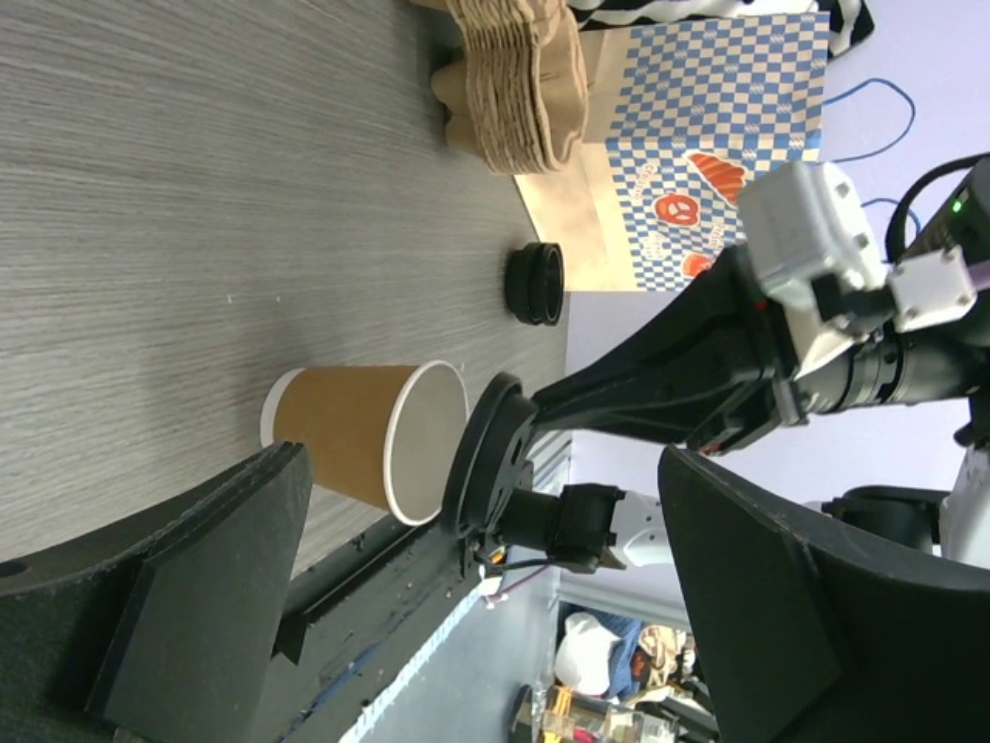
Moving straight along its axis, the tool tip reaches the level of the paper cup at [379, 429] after 8.5 cm.
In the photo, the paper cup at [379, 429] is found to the left of the gripper.
